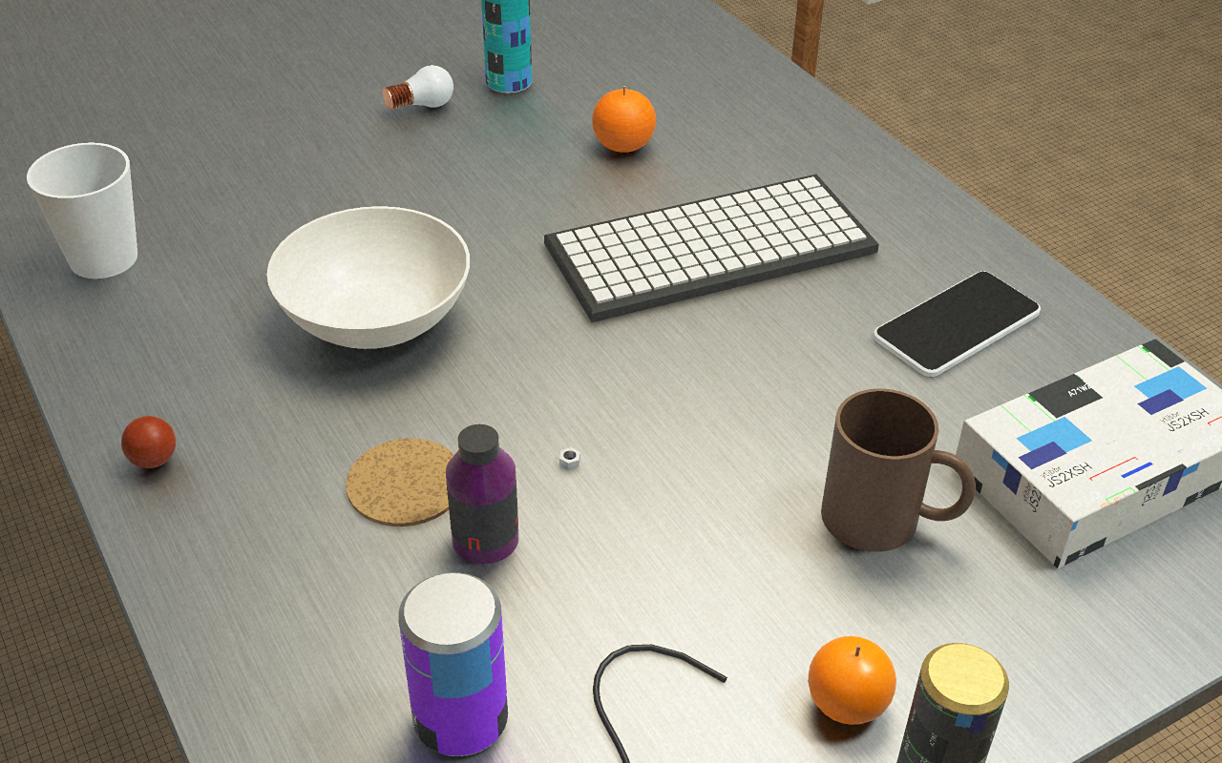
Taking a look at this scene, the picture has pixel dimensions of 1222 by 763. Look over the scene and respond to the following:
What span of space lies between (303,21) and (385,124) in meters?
0.265

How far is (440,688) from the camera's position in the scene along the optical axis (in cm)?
91.7

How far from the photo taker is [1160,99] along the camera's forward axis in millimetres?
3369

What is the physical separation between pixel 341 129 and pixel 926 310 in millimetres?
667

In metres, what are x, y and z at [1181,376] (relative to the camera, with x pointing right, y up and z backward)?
(0.476, 0.004, -1.189)

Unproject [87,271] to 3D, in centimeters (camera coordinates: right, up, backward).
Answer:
(-49.7, 10.5, -135.2)

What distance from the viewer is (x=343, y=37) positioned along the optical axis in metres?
1.710

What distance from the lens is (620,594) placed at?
1.080 metres

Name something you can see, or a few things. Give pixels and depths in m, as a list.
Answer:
- nut (569, 454): 1.185 m
- cup (90, 217): 1.303 m

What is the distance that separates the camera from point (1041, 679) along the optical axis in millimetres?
1026

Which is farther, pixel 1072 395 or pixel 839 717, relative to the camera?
pixel 1072 395

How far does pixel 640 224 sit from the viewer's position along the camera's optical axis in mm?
1405

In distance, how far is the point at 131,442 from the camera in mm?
1146

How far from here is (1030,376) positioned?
4.164ft

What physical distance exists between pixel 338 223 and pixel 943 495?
1.995 feet

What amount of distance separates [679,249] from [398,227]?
0.269 meters

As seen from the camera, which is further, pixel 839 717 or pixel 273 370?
pixel 273 370

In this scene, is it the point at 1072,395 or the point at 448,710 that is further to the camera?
the point at 1072,395
